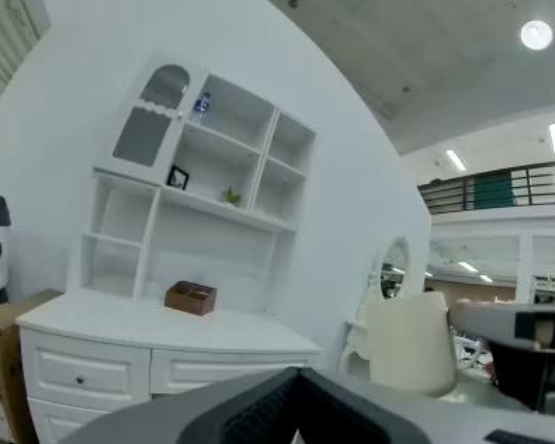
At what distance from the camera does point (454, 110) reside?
3.842 meters

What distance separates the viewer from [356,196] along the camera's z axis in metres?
1.676

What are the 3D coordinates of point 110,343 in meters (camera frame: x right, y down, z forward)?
(-0.448, 0.293, 0.420)

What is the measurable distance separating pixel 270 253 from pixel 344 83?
5.660 ft

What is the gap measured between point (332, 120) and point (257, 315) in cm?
156.6

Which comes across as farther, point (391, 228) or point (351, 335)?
point (391, 228)

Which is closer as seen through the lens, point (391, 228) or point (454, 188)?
point (391, 228)

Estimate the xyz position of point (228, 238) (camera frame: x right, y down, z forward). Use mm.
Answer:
(-286, 89, 1226)

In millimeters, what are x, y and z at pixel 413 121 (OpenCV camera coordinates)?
(3320, -2671, 4681)

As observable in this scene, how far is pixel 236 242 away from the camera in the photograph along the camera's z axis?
1.245 meters

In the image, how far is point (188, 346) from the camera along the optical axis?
0.513 m

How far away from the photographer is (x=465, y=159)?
170.47 inches

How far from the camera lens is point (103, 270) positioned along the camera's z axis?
875 millimetres

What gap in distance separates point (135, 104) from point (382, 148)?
77.67 inches

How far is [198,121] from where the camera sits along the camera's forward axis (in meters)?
1.020

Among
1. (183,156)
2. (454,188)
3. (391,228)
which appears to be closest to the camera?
(183,156)

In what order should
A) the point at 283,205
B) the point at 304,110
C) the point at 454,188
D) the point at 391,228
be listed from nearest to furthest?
the point at 283,205 → the point at 304,110 → the point at 391,228 → the point at 454,188

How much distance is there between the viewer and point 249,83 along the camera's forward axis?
137.2 centimetres

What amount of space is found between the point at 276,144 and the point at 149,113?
778mm

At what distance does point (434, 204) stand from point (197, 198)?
5.001 meters

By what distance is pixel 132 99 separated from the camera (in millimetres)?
812

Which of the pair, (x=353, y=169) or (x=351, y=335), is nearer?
(x=351, y=335)

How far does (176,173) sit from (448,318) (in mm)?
1182
